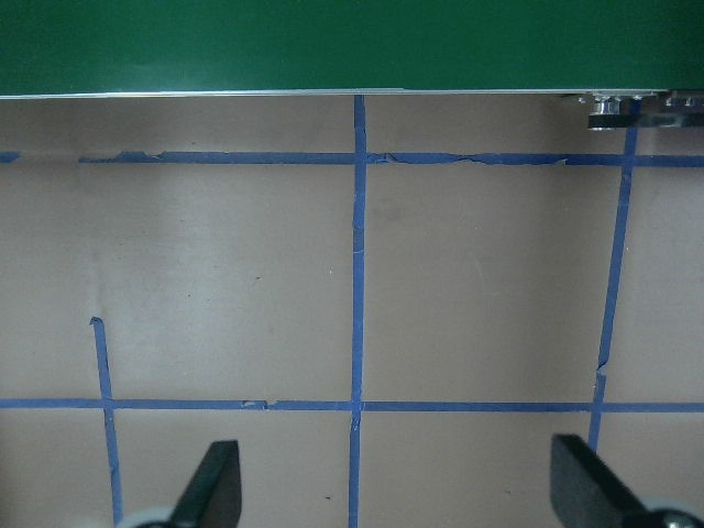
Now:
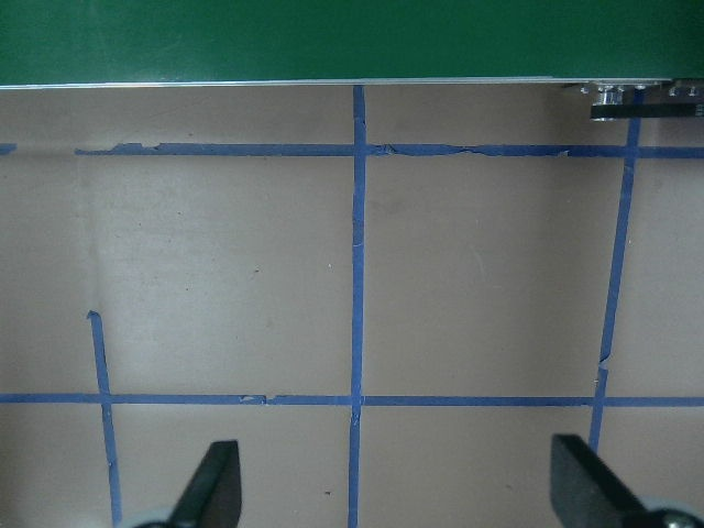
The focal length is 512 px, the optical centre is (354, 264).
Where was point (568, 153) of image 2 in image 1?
[566, 162]
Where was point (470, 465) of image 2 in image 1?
[469, 471]
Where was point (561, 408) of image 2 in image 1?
[560, 414]
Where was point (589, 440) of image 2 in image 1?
[588, 442]
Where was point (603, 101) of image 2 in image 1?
[600, 111]
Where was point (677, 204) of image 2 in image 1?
[674, 211]
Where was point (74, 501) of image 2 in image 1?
[76, 505]
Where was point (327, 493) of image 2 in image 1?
[327, 498]
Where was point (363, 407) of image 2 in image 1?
[363, 413]
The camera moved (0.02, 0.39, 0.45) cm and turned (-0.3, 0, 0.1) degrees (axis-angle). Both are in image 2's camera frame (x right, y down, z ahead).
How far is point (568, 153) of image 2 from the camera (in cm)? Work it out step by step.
In image 1: (566, 162)
Lens distortion: small
With the camera's turn undone = (566, 162) rotated by (0.3, 0, -0.1) degrees = (566, 159)
Parallax in y = 159 - 153 = 6 px, too small to triangulate
Estimated depth ≈ 44.7 cm
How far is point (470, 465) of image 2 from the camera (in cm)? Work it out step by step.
In image 1: (469, 471)
Lens distortion: small
With the camera's turn undone = (469, 471) rotated by (0.3, 0, -0.1) degrees = (469, 468)
Parallax in y = 468 - 465 = 3 px, too small to triangulate
Estimated depth ≈ 51.7 cm
